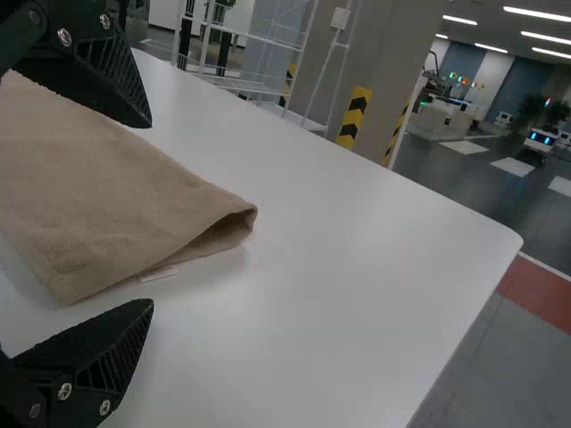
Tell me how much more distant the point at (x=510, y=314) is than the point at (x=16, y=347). 1696 mm
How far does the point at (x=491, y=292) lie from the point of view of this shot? 353 mm
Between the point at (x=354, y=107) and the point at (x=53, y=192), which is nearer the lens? the point at (x=53, y=192)
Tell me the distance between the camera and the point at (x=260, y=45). 2739 mm
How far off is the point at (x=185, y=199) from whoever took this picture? 310 mm
